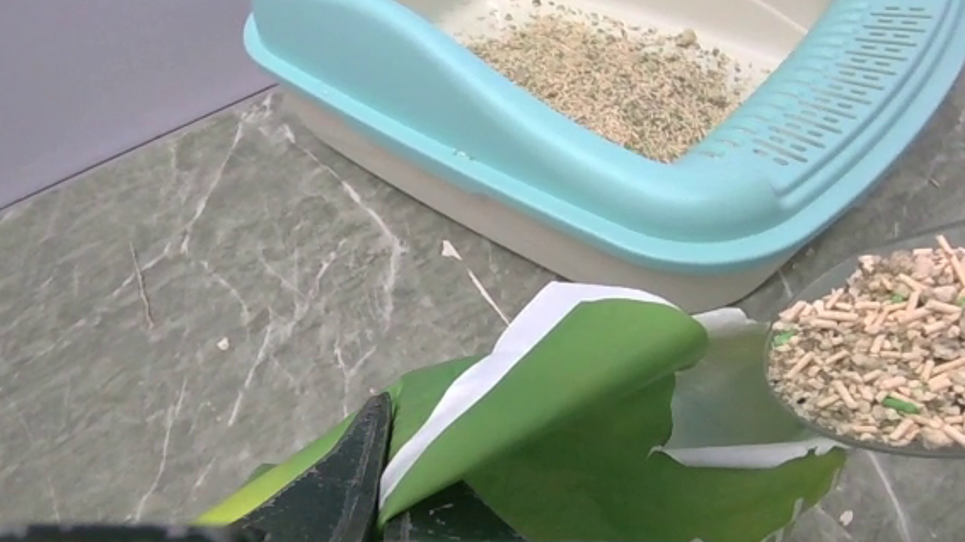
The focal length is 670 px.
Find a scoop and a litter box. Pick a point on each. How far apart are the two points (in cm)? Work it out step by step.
Scoop: pixel (866, 363), depth ≈ 15.6 cm
Litter box: pixel (844, 16), depth ≈ 41.0 cm
Difference in the image plane ≈ 25.8 cm
Depth difference = 41.0 − 15.6 = 25.4 cm
Distance = √(difference in the image plane² + depth difference²) = √(25.8² + 25.4²) = 36.2 cm
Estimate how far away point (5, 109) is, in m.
0.59
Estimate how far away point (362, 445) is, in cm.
11.3
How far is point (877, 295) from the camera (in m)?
0.16
